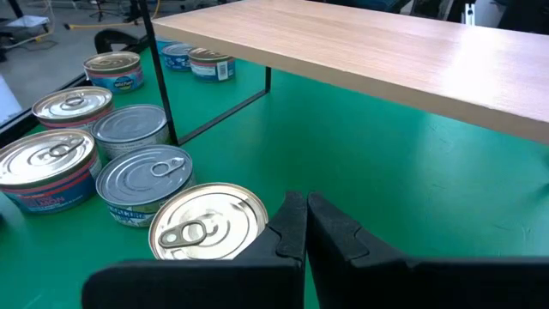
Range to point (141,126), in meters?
The range from the camera to point (141,126) is 0.339 meters.
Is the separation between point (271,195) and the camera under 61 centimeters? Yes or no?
yes
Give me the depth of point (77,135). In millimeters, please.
Looking through the camera, point (77,135) is about 305 millimeters away.
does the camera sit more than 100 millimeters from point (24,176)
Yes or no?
yes
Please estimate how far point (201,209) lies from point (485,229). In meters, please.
The vector from point (201,209) to point (485,229) has a length of 0.290 meters.
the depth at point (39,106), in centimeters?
Point (39,106) lies at roughly 36.1 centimeters from the camera.
